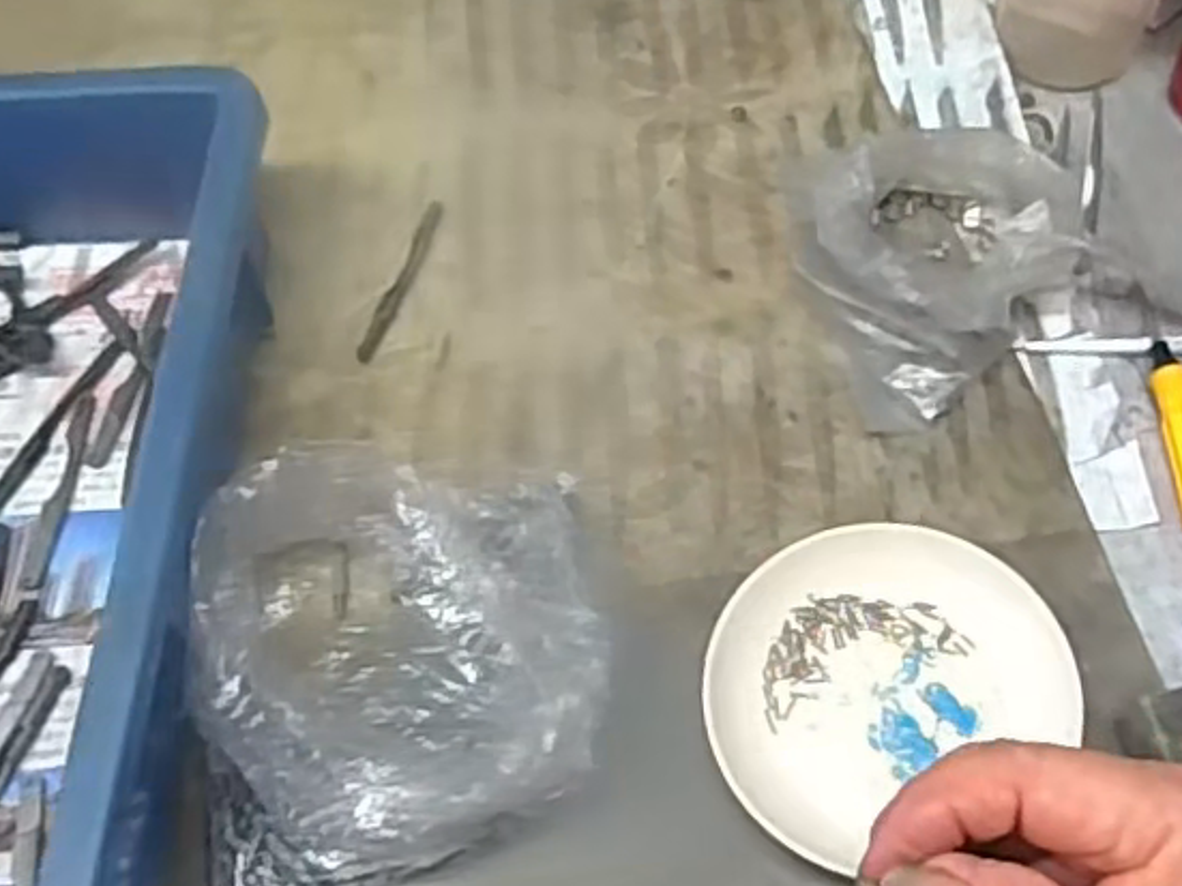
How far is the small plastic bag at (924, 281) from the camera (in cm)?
48.2
